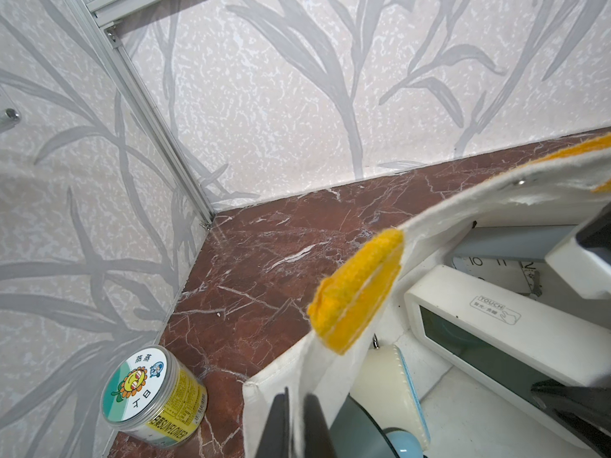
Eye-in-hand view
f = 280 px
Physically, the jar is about eleven centimetres in length.
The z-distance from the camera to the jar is twenty-nine centimetres.
